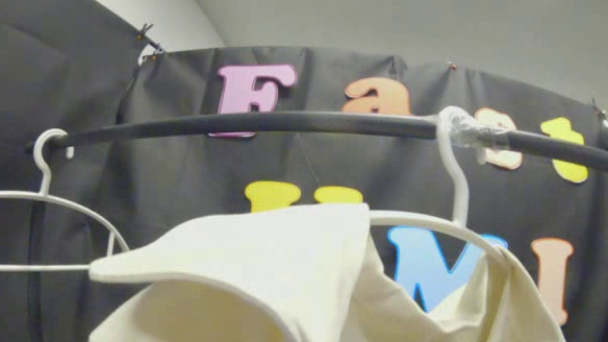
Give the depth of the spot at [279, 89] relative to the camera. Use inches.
44.5
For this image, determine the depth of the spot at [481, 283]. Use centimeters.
21.9
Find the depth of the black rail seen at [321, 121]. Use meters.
0.259
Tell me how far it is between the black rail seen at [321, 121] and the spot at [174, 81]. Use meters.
1.114
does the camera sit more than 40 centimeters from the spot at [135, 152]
yes
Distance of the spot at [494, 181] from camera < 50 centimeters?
no
